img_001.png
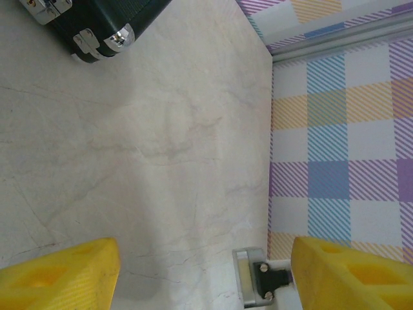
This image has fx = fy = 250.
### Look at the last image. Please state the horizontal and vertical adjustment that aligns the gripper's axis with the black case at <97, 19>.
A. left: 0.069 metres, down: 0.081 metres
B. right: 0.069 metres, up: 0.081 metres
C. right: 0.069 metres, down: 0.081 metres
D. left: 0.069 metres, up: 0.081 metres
D. left: 0.069 metres, up: 0.081 metres

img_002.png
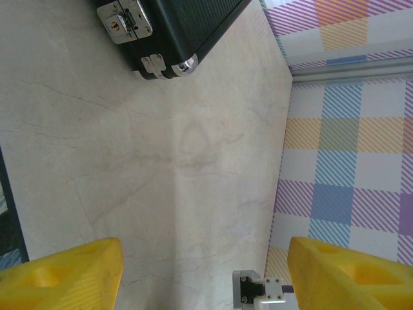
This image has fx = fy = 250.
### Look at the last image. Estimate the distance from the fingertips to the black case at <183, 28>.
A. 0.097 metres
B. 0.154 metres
B. 0.154 metres

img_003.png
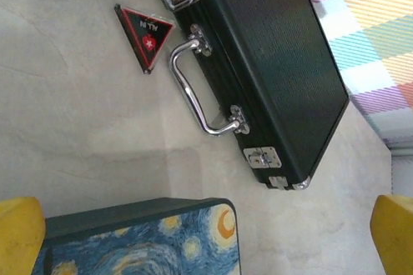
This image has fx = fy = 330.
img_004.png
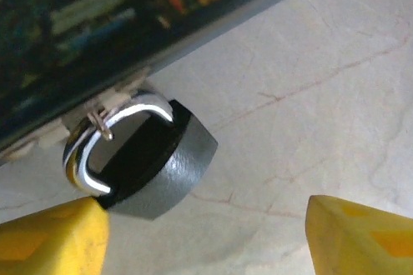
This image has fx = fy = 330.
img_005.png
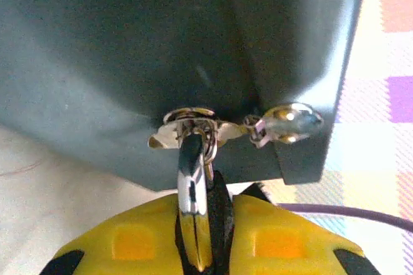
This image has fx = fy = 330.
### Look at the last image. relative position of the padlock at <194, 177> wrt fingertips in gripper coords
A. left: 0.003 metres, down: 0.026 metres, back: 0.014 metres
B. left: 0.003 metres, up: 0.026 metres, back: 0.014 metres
B. left: 0.003 metres, up: 0.026 metres, back: 0.014 metres

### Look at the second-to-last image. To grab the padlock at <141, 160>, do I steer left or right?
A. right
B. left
B. left

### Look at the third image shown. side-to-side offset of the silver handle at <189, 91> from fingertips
left: 0.014 metres

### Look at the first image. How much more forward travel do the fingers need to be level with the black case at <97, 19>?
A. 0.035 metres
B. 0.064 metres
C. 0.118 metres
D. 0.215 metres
C. 0.118 metres

